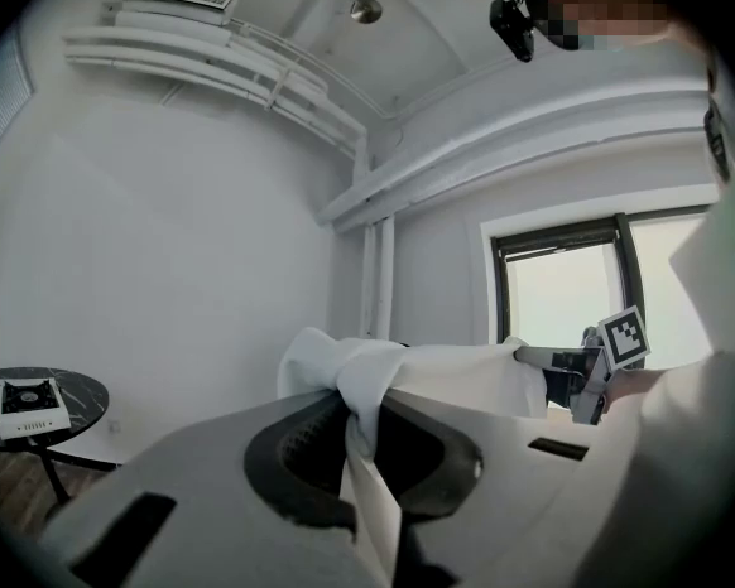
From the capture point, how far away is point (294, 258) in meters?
1.46

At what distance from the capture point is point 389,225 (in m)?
1.46

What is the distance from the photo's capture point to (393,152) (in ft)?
5.08

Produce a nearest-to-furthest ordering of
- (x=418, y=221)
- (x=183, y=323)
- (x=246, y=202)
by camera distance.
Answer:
1. (x=183, y=323)
2. (x=246, y=202)
3. (x=418, y=221)

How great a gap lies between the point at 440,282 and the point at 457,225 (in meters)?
0.43

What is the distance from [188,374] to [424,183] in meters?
1.91

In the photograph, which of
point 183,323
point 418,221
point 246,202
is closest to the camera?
point 183,323

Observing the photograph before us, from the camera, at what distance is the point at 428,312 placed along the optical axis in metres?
1.34

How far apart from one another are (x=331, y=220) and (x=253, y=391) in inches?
59.78

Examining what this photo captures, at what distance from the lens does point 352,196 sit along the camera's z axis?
4.199 feet

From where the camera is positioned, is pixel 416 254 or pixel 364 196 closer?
pixel 364 196

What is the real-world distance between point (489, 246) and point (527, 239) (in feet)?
1.00

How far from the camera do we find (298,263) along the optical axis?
1483 millimetres

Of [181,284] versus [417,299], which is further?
[417,299]

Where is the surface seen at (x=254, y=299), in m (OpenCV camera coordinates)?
(-0.794, 0.040, 1.211)

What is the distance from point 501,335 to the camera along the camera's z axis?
1.18 metres

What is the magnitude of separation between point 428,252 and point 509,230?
0.62 meters

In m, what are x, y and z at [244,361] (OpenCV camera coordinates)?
(-0.838, 0.468, 1.116)

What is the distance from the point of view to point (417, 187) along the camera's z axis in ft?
3.69

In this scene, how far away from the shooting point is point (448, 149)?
794 mm

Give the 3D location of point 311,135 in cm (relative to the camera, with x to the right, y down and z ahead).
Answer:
(-57.2, -169.3, 162.6)

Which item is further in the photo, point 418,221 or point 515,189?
point 418,221

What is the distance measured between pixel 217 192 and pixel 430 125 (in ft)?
5.76
